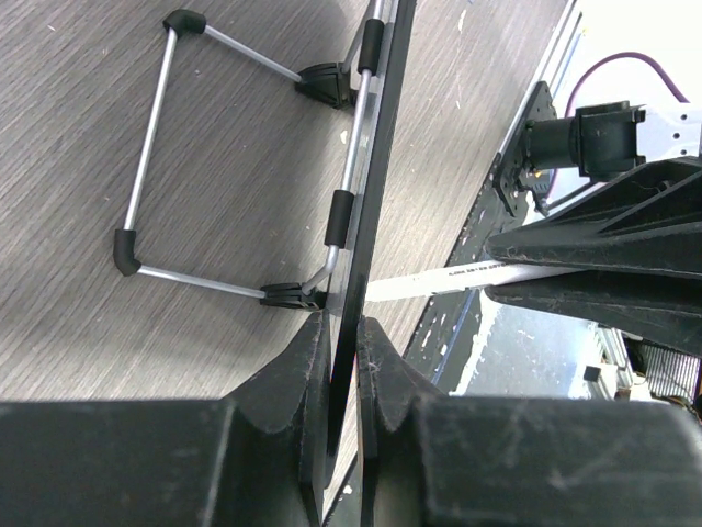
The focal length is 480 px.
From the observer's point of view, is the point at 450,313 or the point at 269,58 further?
the point at 450,313

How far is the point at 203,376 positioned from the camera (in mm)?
303

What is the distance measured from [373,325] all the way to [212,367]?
206 mm

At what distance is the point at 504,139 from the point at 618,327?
1.540 feet

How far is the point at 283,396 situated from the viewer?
8.2cm

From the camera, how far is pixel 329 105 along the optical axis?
14.58 inches

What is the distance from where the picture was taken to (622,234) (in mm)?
169

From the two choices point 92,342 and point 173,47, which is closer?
point 92,342

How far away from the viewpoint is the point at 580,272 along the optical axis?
0.179m

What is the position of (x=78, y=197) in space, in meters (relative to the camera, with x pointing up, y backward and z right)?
(0.034, -0.243, -0.141)

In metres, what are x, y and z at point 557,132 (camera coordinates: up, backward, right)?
(0.160, -0.581, 0.253)

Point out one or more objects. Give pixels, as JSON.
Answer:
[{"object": "wire stand", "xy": [153, 143]}]

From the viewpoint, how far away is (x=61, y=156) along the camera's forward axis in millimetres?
237

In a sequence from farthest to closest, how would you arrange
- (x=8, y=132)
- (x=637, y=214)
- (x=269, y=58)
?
1. (x=269, y=58)
2. (x=8, y=132)
3. (x=637, y=214)

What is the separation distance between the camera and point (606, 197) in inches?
7.47

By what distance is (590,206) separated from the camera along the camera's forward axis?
190 mm

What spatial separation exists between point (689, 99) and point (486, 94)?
483mm

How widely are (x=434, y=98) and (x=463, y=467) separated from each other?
483mm
